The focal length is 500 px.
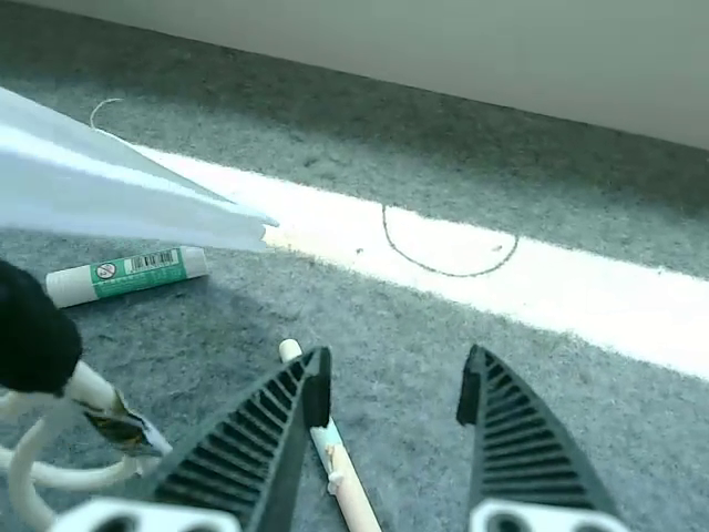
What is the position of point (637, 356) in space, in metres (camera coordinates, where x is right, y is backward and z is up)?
(0.153, -0.283, -0.051)

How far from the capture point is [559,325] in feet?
0.961

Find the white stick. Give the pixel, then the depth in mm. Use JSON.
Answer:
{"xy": [345, 488], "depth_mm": 221}

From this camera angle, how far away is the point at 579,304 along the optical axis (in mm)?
304

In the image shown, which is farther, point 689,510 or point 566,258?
point 566,258

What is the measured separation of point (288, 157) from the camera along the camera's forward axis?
37.5cm

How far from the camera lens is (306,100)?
0.425 m

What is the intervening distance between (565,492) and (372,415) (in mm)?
173

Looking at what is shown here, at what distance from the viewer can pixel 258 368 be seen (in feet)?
0.851

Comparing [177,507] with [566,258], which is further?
[566,258]

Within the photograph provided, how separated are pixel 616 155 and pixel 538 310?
18.7cm

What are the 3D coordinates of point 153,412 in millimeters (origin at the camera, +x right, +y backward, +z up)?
(-102, -241, -70)

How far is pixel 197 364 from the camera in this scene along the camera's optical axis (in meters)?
0.259

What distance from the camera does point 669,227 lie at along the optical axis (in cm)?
35.5

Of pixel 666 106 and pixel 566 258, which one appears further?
pixel 666 106

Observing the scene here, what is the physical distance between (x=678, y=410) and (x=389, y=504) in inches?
6.36

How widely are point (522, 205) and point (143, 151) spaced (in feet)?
0.911

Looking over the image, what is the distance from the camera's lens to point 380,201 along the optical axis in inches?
13.83
